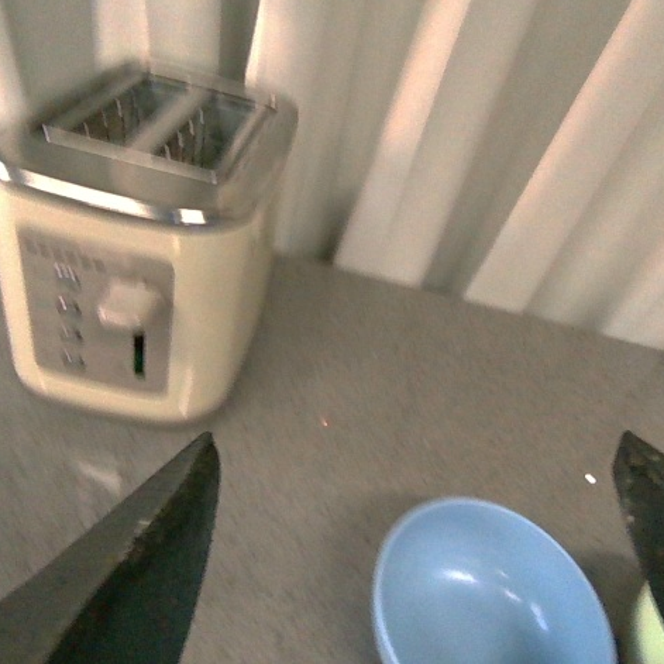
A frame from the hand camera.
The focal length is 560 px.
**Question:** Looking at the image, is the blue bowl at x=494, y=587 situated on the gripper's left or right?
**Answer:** right

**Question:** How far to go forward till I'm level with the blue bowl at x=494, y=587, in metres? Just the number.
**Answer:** 0.144

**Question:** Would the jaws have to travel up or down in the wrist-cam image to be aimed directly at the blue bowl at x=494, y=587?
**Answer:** down

